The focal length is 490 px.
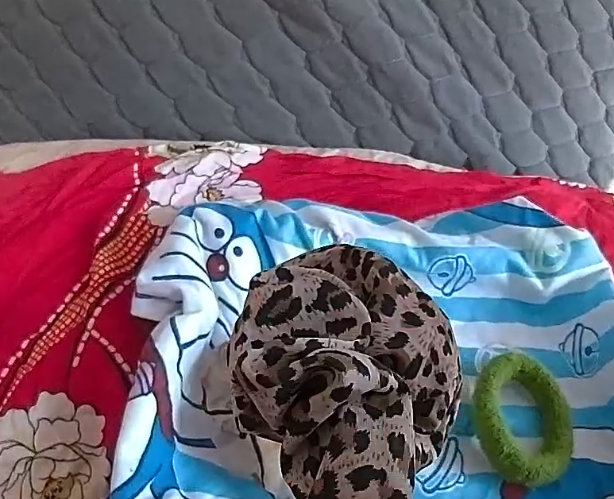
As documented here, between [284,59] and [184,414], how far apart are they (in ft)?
1.274

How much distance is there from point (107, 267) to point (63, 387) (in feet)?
0.309

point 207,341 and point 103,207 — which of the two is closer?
point 207,341

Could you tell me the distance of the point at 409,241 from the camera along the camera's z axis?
0.338m

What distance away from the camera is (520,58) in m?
0.493

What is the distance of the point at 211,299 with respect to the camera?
28.5 cm

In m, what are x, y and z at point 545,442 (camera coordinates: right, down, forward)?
(0.143, 0.111, 0.253)

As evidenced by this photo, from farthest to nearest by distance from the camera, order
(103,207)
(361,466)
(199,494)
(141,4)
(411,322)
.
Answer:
1. (141,4)
2. (103,207)
3. (199,494)
4. (411,322)
5. (361,466)

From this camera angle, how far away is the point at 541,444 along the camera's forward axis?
0.836ft

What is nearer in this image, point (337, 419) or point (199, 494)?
point (337, 419)

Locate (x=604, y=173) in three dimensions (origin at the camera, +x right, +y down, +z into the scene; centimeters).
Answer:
(38.3, -12.0, 56.3)

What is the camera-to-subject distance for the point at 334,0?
464mm

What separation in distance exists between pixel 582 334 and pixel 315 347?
0.289m

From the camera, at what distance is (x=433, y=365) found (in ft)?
0.345

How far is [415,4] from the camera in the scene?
46.7 centimetres

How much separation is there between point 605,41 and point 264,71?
15.51 inches

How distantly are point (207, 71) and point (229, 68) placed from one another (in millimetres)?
24

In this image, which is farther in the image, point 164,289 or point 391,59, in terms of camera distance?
point 391,59

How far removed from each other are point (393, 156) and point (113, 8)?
0.352 m

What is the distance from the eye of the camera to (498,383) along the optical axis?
266mm

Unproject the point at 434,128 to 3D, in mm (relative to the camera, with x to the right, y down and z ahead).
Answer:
(141, -143, 540)

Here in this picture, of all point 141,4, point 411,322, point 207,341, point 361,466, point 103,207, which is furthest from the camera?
point 141,4

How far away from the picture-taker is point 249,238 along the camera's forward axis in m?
0.324
